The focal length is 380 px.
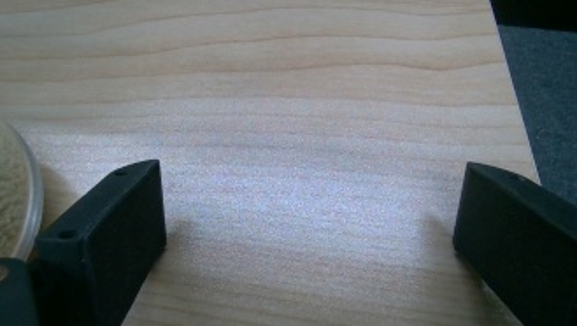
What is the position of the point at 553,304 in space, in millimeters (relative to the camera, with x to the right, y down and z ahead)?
(47, 25, 69)

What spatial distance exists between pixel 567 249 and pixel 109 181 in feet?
0.283

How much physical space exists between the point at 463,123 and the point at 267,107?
7.4 cm

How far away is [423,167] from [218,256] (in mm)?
76

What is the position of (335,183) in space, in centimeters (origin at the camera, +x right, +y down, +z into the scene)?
(1.6, 0.7, 13.1)

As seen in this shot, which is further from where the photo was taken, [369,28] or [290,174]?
[369,28]

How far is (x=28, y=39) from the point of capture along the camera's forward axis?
0.159m

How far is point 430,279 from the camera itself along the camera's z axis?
11.6 centimetres

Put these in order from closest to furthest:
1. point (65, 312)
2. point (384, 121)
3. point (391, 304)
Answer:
point (65, 312) < point (391, 304) < point (384, 121)

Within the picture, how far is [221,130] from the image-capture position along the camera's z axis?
140 mm

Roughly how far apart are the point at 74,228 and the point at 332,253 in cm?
7.7

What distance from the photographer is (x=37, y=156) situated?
0.131 meters

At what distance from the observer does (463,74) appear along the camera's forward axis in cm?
15.7

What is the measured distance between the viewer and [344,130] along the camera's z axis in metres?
0.141

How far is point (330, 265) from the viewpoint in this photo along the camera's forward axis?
0.117m

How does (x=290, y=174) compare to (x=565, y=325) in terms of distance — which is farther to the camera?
(x=290, y=174)

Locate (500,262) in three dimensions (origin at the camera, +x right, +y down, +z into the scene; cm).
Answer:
(4.5, 2.1, 8.2)

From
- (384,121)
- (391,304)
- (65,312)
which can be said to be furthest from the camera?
(384,121)

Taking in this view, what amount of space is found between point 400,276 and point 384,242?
0.035ft

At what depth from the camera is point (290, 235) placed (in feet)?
0.396

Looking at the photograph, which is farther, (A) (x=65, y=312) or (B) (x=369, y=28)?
(B) (x=369, y=28)

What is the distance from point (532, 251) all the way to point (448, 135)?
0.074m

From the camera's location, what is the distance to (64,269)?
0.061 m
